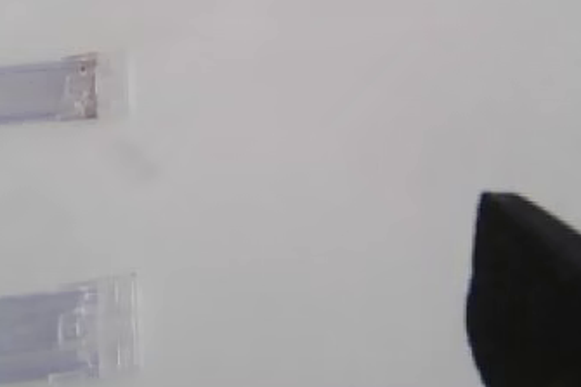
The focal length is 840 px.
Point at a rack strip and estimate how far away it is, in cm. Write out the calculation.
Location: (35, 332)
Edges: (24, 296), (35, 380)
Size in the image = √((35 - 24)² + (380 - 296)²) = 85 px
True size ≈ 3.4 cm
Depth = focal length · true size / size in the image = 840 · 3.4 / 85 = 33.6 cm
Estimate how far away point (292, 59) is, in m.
0.43
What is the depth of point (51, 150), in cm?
39.8
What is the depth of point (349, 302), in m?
0.35
